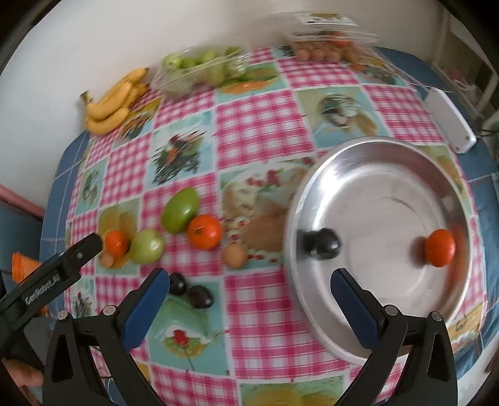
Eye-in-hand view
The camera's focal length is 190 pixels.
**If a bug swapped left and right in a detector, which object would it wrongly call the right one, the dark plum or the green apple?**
the green apple

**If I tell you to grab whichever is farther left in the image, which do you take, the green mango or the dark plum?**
the green mango

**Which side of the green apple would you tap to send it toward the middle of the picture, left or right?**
left

